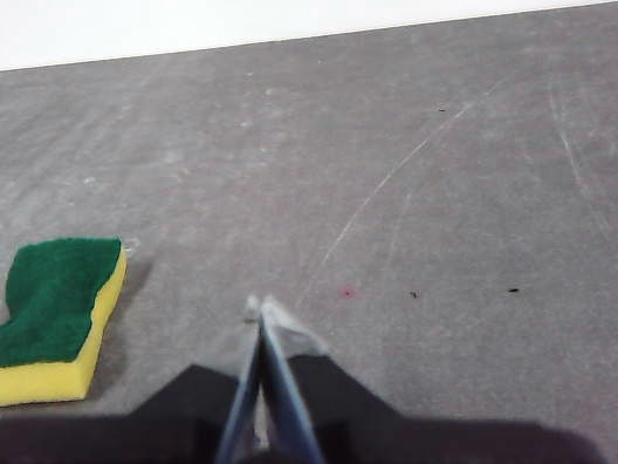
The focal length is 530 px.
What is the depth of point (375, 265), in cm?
32.3
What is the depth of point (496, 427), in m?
0.058
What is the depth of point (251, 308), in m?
0.305
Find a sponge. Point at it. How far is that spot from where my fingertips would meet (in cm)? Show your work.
Where the fingertips would meet: at (261, 315), depth: about 13.4 cm
Sponge: at (38, 357), depth: about 24.6 cm
Forward = object depth - fingertip depth = 24.6 - 13.4 = 11.2 cm
Right of the fingertips: about -10.4 cm
Down from the fingertips: about 4.1 cm
Straight-line distance = sqrt(forward^2 + right^2 + down^2) = sqrt(11.2^2 + (-10.4)^2 + 4.1^2) = 15.8 cm
